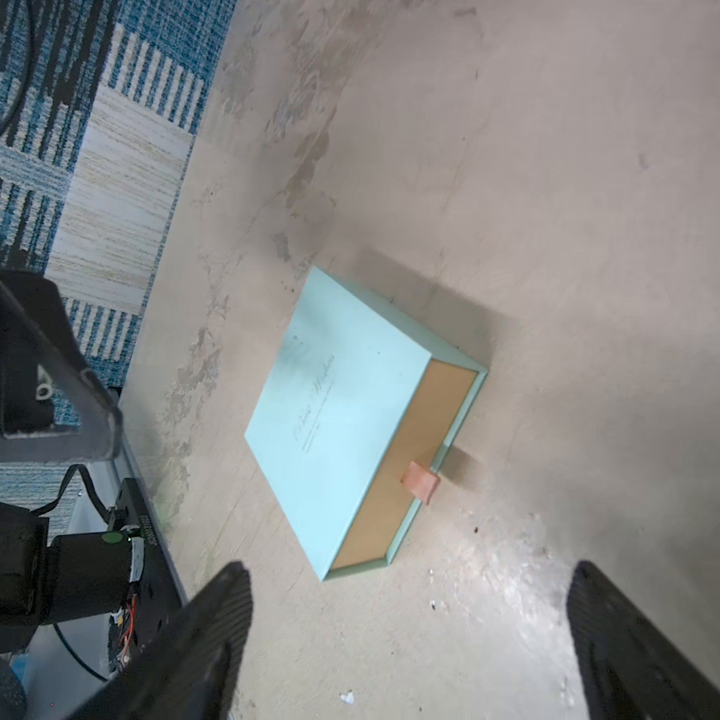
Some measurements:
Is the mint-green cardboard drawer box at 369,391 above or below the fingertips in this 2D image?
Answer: above
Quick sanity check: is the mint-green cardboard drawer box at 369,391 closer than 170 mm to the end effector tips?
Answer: yes
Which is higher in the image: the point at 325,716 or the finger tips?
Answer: the finger tips
